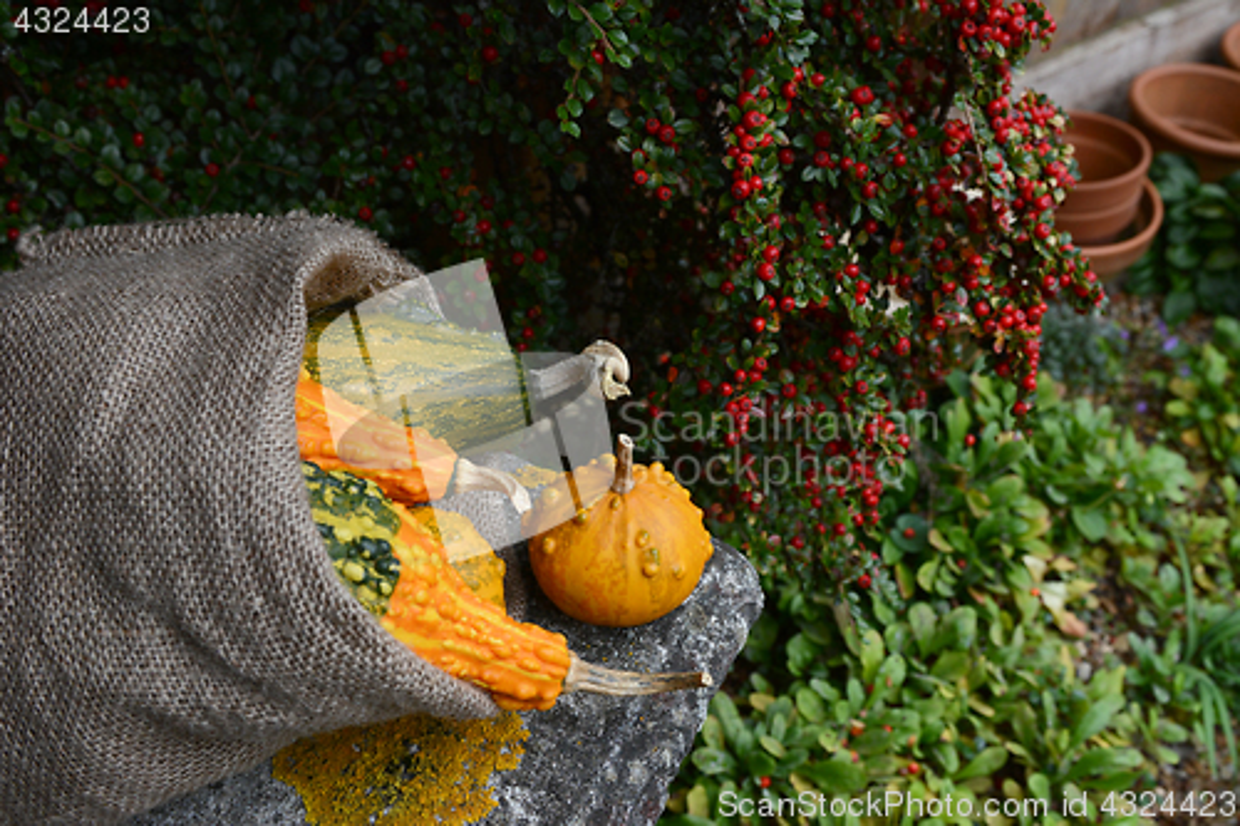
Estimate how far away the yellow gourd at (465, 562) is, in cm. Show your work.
Edge pixels: (420, 506), (504, 607)
Physical size: about 5.6 cm
Size in the image = sqrt((504 - 420)^2 + (607 - 506)^2) = 131 px
Focal length: about 1850 px
Distance from the camera = focal length * physical size / size in the image = 1850 * 5.6 / 131 = 79.1 cm
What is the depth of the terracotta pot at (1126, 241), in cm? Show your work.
Edge pixels: (1161, 198), (1091, 269)
Physical size: about 7.2 cm
Size in the image = sqrt((1161 - 1091)^2 + (269 - 198)^2) = 100 px
Distance from the camera = focal length * physical size / size in the image = 1850 * 7.2 / 100 = 133.2 cm
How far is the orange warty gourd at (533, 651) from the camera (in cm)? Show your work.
Edge pixels: (391, 507), (711, 682)
Physical size: about 14.4 cm
Size in the image = sqrt((711 - 391)^2 + (682 - 507)^2) = 365 px
Distance from the camera = focal length * physical size / size in the image = 1850 * 14.4 / 365 = 73.0 cm
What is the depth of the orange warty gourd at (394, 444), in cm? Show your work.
Edge pixels: (296, 386), (530, 509)
Physical size: about 11.0 cm
Size in the image = sqrt((530 - 296)^2 + (509 - 386)^2) = 264 px
Distance from the camera = focal length * physical size / size in the image = 1850 * 11.0 / 264 = 77.1 cm
